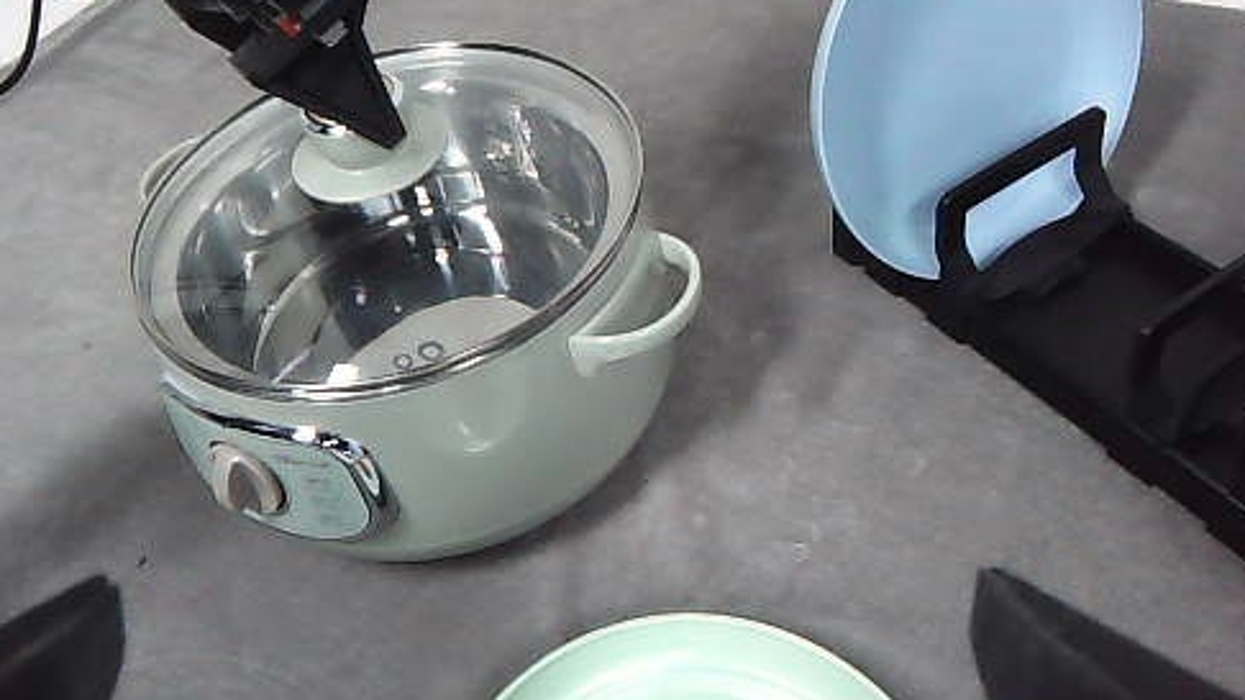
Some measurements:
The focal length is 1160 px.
(1) Would turning the camera to the right make the blue plate at (974, 29) drift toward the edge of the frame?
Solution: no
(2) Which image half, right or left, should the arm drop a lid in so it shares a side with the part of the blue plate at (974, 29)?
Solution: right
(3) If this photo were placed immediately to the right of another photo, would the black rack at (1166, 365) be closer to the join than to this photo's outer edge?
Solution: no
(4) To look directly at the black rack at (1166, 365), should a person facing the camera head-on turn left or right?
Solution: left
